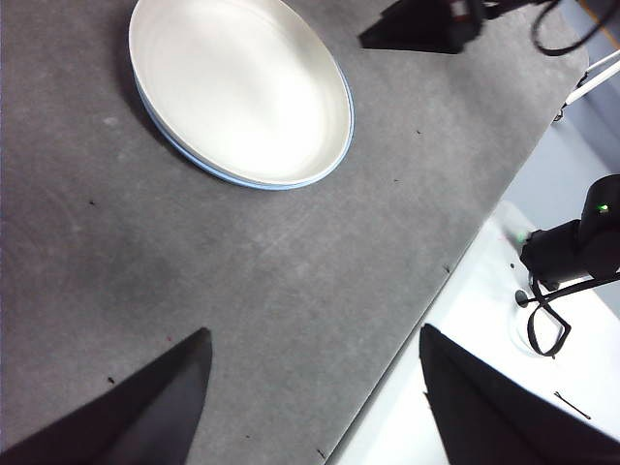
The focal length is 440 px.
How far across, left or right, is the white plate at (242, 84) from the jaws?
Left by 0.070m
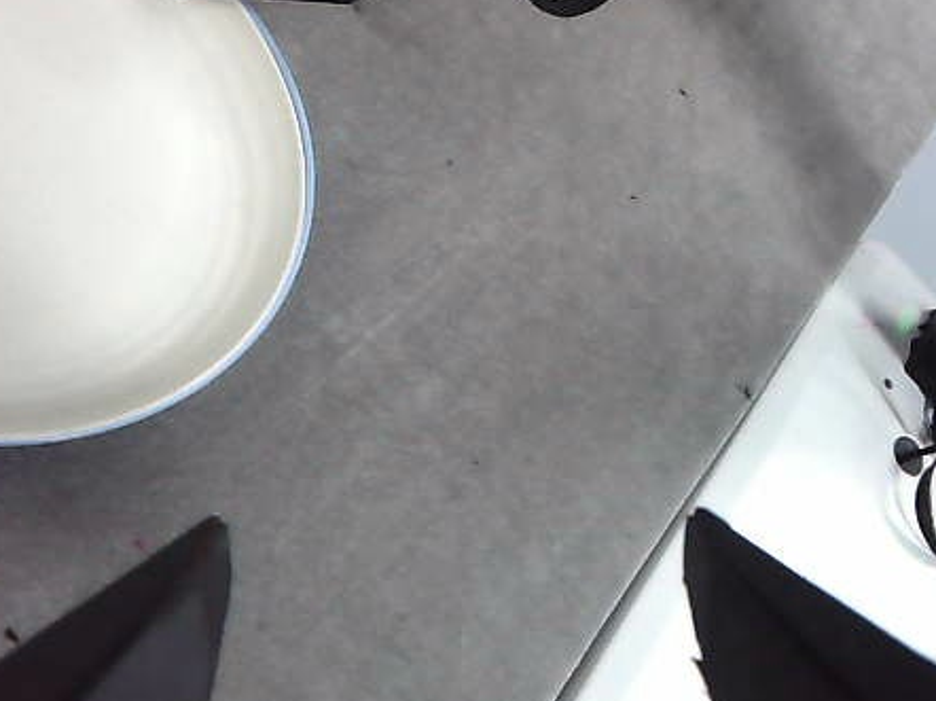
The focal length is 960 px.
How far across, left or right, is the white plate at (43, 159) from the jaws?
Left by 0.133m
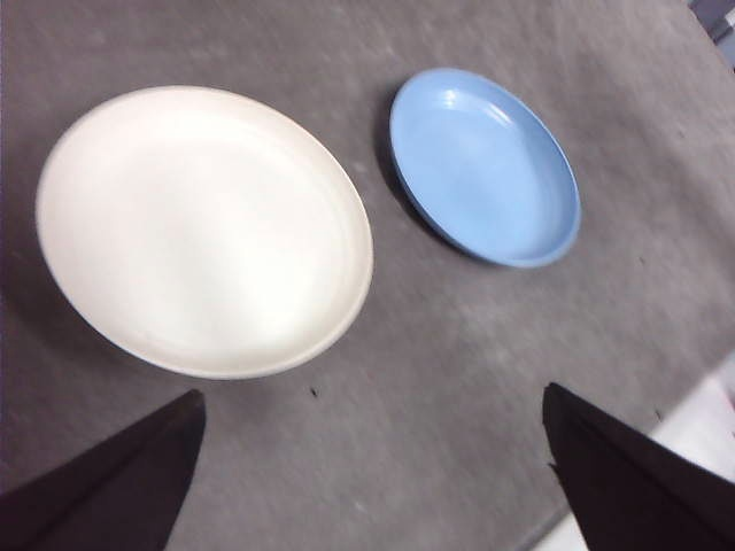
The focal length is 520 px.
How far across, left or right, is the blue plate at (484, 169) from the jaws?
Right by 0.102m
